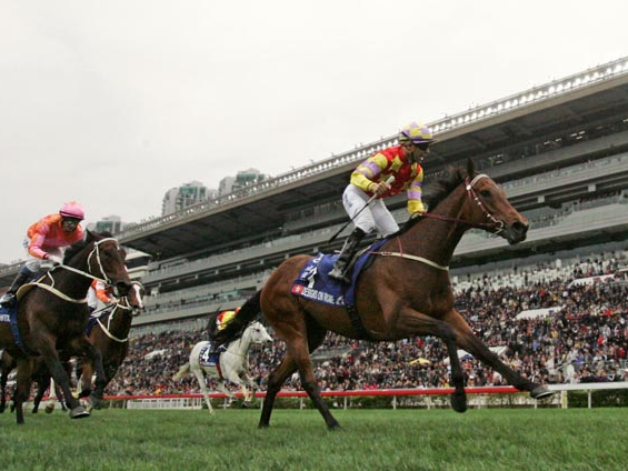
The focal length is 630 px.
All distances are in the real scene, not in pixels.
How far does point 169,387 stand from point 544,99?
2615 cm

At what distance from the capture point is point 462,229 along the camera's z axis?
669cm

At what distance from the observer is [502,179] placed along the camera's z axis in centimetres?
3851

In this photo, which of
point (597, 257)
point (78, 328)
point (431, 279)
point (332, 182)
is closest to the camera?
point (431, 279)

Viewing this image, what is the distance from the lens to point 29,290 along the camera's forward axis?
29.7 feet

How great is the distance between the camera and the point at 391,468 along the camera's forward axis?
3.42 metres

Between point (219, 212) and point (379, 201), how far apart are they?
156ft

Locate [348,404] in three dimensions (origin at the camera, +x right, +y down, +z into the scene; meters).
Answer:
(1.21, 5.92, 22.11)

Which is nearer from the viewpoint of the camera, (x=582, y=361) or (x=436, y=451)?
(x=436, y=451)

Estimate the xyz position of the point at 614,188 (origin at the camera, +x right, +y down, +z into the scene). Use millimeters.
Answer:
(15805, -2487, 33192)

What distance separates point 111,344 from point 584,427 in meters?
9.63

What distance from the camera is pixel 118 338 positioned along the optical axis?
1277cm

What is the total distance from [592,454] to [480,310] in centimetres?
2688

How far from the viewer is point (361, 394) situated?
21.4 m

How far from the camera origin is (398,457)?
148 inches

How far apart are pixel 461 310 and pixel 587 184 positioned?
1019 centimetres

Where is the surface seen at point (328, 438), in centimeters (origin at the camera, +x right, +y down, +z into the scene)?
(12, 169, 528)

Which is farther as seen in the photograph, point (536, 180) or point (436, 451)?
point (536, 180)

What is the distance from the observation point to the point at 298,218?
52140 millimetres

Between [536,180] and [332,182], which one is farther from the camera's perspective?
[332,182]

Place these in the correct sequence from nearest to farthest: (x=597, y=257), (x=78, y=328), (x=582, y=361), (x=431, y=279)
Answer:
(x=431, y=279) < (x=78, y=328) < (x=582, y=361) < (x=597, y=257)

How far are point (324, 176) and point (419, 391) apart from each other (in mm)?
27953

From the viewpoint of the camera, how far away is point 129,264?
245 feet
